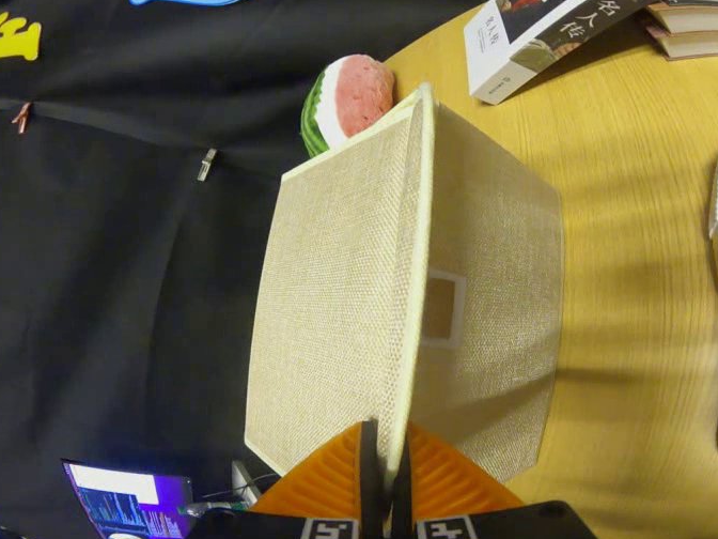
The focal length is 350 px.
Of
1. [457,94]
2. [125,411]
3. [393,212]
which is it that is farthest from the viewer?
[125,411]

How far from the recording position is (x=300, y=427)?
0.195 metres

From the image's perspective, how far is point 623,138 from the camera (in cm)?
22.2

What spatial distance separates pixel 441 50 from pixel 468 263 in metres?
0.533

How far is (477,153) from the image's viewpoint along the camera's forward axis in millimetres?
185

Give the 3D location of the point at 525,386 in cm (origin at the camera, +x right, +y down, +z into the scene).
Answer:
(11.1, 9.1, 20.6)

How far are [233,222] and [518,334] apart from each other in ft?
3.302

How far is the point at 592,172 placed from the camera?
249mm

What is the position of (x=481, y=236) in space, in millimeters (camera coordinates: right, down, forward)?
(65, -21, 180)

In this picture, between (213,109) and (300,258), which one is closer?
(300,258)

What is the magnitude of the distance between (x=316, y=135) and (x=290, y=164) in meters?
0.657

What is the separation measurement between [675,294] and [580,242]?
0.099 m

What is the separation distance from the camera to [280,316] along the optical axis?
0.254 meters

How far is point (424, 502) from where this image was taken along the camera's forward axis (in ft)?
0.260

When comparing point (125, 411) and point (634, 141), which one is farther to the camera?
point (125, 411)

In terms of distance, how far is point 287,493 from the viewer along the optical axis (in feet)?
0.275

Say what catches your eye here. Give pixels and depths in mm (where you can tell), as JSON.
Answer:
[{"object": "watermelon-slice toy", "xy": [348, 98], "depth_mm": 459}, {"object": "storage box", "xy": [496, 312], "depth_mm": 185}, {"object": "wooden table", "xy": [635, 205], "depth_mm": 212}, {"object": "lit screen", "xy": [134, 516]}]

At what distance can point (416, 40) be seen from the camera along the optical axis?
594 mm
